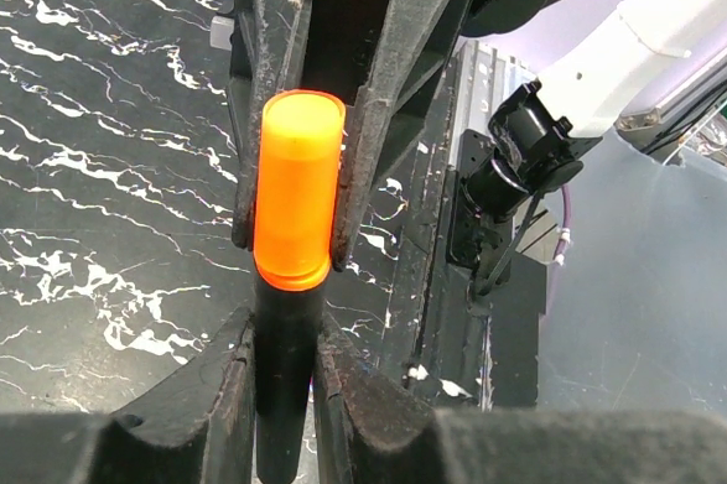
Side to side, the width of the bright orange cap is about 1.4 cm.
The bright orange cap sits 9.4 cm from the camera.
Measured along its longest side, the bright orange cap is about 3.9 cm.
